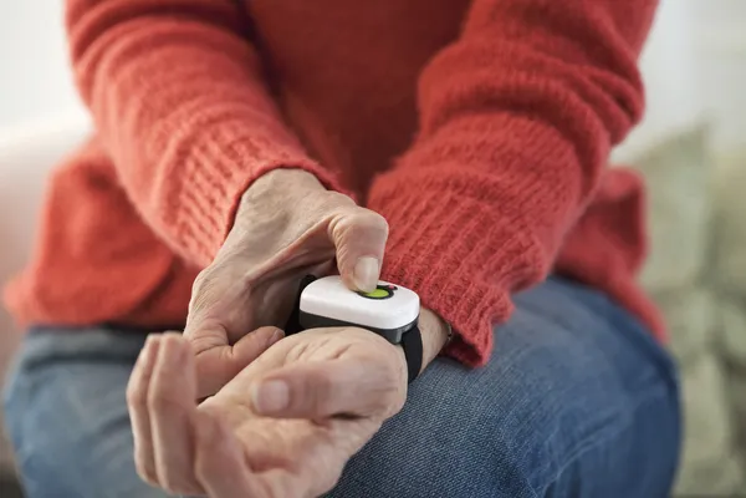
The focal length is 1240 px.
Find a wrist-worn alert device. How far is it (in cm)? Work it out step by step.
Location: (362, 313)
Edge pixels: (299, 295), (419, 331)
Span in pixels = sqrt((419 - 299)^2 + (331 - 295)^2) = 125 px
True span ≈ 4.8 cm
Distance = focal length * true span / span in pixels = 1240 * 4.8 / 125 = 47.6 cm
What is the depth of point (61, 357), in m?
0.675
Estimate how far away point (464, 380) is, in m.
0.528
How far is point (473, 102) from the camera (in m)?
0.594
